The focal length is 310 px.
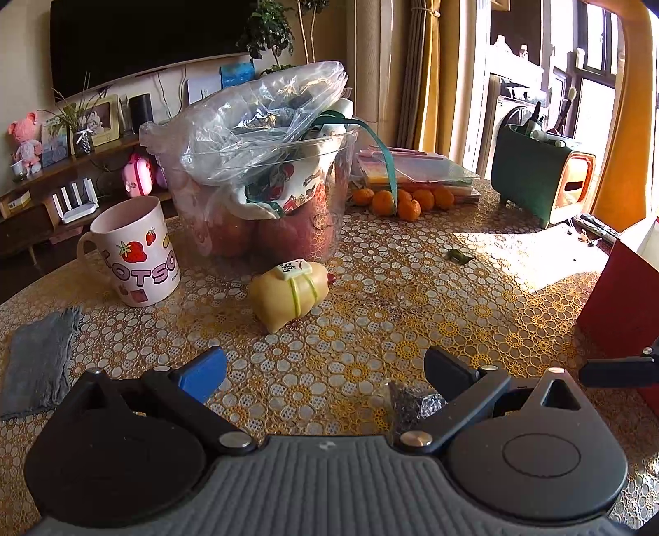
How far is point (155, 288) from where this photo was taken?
0.921 feet

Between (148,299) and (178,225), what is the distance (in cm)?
17.2

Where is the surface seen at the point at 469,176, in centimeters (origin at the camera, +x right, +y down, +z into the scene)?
(24.1, -16.5, 46.0)

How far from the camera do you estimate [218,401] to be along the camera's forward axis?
0.674 ft

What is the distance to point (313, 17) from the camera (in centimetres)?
121.6

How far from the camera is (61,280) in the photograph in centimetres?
31.4

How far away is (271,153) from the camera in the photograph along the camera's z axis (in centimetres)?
27.3

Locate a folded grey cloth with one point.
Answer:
(39, 367)

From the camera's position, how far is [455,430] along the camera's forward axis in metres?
0.06

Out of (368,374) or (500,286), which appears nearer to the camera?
(368,374)

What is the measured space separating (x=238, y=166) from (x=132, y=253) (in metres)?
0.13

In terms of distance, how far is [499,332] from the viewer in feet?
0.83

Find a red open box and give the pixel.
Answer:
[622, 297]

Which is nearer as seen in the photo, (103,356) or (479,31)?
(103,356)

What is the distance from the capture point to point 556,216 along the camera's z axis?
393 millimetres

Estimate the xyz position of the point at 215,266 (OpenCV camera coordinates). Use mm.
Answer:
(-122, -9, 327)

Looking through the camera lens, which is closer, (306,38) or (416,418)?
(416,418)

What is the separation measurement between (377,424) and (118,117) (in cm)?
185.2

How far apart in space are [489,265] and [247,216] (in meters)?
0.28
